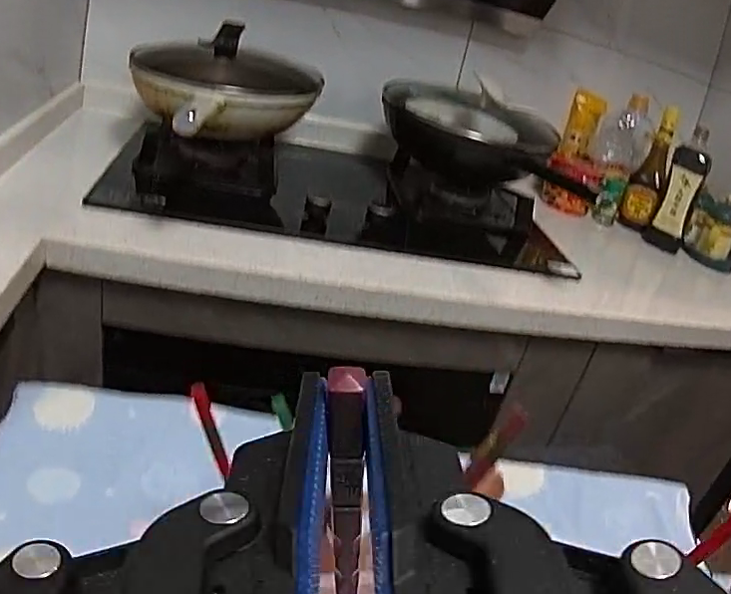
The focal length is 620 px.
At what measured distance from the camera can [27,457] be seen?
0.466 m

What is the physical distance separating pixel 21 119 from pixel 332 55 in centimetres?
63.1

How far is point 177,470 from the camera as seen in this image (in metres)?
0.508

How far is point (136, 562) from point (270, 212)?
847 mm

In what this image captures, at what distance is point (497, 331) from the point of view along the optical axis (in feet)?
2.798

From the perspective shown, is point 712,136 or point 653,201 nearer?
point 653,201

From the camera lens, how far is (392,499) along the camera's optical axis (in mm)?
88

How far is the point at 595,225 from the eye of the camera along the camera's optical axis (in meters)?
1.218

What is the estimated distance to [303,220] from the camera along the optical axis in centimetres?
89.6

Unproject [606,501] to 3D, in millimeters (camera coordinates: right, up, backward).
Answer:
(255, -223, -593)

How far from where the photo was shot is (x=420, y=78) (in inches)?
48.30

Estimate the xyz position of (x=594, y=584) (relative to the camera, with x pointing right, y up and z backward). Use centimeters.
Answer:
(3.1, -4.0, -7.3)

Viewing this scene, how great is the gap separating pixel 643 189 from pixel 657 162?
0.066 meters

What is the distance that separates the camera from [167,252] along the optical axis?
2.371ft

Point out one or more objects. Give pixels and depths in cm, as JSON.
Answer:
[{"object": "dark maroon chopstick", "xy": [347, 540], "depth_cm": 12.3}]

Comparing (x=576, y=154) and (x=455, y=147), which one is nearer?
(x=455, y=147)

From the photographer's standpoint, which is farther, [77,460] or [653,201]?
[653,201]

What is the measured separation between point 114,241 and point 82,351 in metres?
0.181
